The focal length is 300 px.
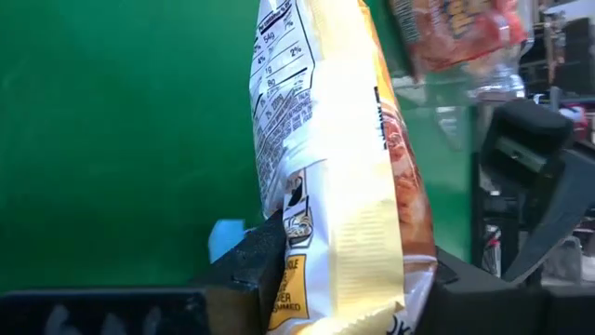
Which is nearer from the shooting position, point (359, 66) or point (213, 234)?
point (359, 66)

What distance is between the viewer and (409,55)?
0.341 metres

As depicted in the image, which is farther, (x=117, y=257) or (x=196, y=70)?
(x=196, y=70)

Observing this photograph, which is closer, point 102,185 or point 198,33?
point 102,185

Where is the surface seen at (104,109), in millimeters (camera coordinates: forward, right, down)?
(115, -75, -24)

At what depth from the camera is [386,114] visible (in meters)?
0.071

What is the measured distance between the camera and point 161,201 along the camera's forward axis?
0.430ft

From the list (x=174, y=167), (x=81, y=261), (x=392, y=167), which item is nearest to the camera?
(x=392, y=167)

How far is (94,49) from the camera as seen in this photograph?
4.45 inches

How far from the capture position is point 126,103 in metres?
0.121

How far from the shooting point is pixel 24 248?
97 mm

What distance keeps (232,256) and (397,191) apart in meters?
0.041

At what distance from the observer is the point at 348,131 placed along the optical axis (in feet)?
0.229

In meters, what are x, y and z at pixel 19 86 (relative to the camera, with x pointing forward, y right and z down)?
(0.097, -0.091, -0.027)

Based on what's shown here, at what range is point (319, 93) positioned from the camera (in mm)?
73

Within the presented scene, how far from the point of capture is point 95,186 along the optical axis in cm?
11.2

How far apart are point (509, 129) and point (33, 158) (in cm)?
24.5

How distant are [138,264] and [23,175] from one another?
51 mm

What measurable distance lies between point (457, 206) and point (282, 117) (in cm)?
52.7

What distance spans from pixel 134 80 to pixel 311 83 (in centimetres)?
8.8

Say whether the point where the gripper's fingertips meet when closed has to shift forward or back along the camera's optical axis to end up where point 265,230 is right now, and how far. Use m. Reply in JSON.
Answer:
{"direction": "back", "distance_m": 0.024}

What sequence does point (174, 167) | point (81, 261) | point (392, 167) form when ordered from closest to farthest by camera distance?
point (392, 167), point (81, 261), point (174, 167)

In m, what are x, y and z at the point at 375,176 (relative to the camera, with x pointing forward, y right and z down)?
(0.066, 0.017, 0.001)

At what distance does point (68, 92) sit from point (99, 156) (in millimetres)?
25

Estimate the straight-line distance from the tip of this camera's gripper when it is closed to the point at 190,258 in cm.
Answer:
7.2

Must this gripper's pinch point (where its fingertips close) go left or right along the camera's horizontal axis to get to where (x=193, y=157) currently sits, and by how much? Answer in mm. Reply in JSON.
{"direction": "left", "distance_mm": 61}

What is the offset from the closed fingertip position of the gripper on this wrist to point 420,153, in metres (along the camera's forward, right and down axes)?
(0.274, 0.144, -0.041)
